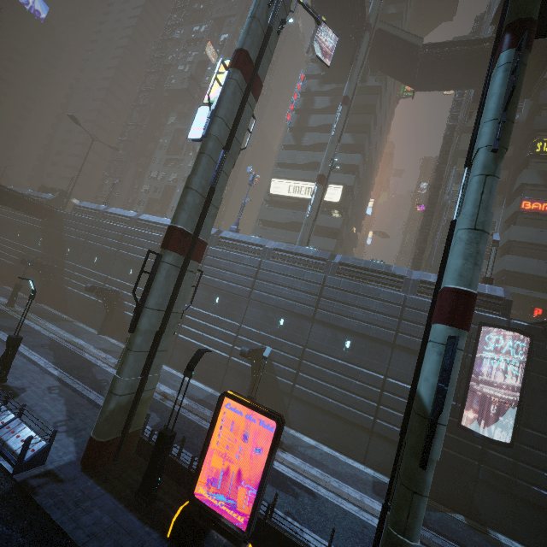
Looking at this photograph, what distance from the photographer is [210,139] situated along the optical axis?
1231 cm

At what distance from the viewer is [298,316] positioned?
22.2 meters

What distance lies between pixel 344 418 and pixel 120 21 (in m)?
102

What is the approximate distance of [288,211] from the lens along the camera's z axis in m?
37.8

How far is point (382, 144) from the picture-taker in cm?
4888

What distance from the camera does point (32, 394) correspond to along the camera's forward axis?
14.5m

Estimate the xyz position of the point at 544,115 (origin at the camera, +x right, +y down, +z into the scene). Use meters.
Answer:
(27.69, -16.09, 27.91)

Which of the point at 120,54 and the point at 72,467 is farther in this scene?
the point at 120,54

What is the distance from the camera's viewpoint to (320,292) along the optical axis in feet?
72.3

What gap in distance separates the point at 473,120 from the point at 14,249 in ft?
203

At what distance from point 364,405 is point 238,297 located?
13.1 metres

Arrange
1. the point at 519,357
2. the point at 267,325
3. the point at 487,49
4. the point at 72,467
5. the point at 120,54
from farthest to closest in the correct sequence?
1. the point at 120,54
2. the point at 487,49
3. the point at 267,325
4. the point at 519,357
5. the point at 72,467

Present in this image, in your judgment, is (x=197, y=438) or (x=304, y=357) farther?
(x=304, y=357)

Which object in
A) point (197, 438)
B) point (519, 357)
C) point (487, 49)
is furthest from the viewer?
point (487, 49)

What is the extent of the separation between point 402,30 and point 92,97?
2825 inches

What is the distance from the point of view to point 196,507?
352 inches

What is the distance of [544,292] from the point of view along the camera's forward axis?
24734 mm

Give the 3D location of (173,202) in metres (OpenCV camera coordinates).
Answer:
(-18.09, -12.97, 49.69)

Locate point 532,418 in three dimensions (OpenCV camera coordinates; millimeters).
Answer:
(15116, 8442, 15938)

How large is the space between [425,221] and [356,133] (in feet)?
52.5

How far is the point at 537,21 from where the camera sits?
340 inches

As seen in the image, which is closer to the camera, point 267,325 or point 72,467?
point 72,467

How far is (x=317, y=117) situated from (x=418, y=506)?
1711 inches
